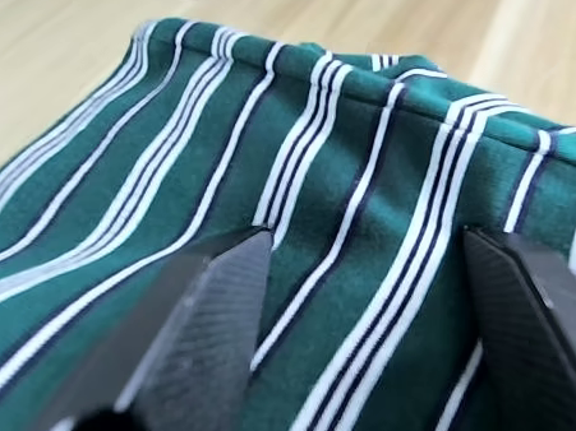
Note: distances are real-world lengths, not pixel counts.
Tell me the distance between pixel 462,144 and pixel 271,255. 59 millimetres
Does this frame include the T-shirt? yes
